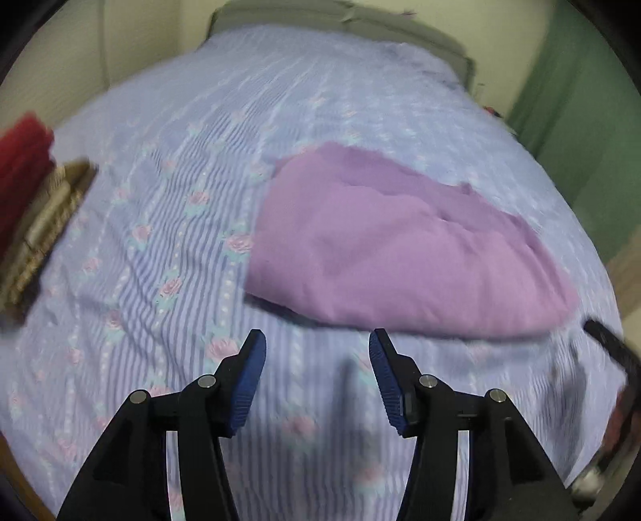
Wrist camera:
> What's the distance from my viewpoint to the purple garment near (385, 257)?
roughly 16.7 centimeters
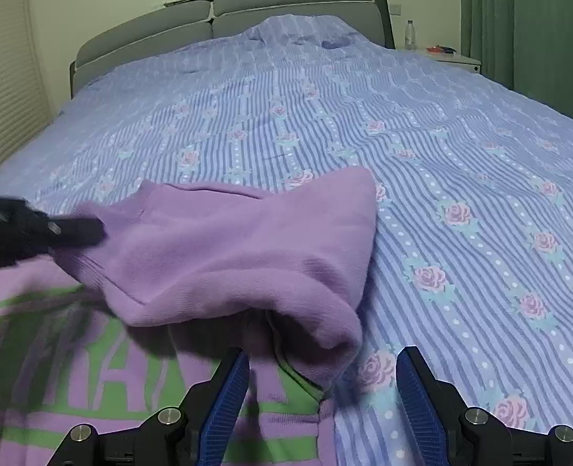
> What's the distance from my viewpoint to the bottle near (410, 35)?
roughly 170.0 centimeters
